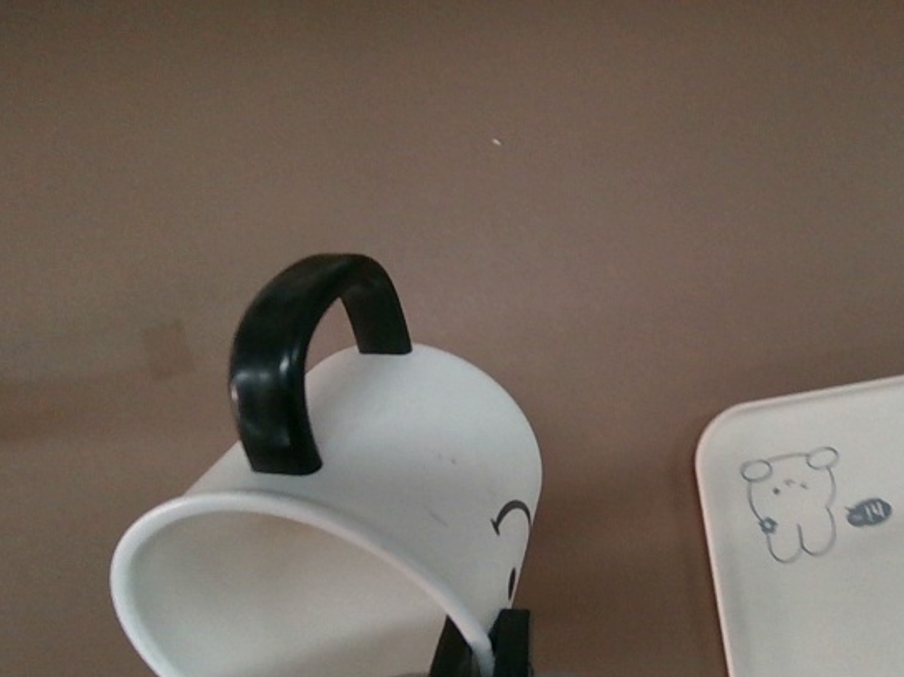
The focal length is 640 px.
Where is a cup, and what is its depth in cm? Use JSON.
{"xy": [365, 517], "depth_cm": 12.4}
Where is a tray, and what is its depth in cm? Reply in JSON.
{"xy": [879, 508], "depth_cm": 38.1}
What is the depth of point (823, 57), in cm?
37.6
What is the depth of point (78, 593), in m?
0.347
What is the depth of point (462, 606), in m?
0.132
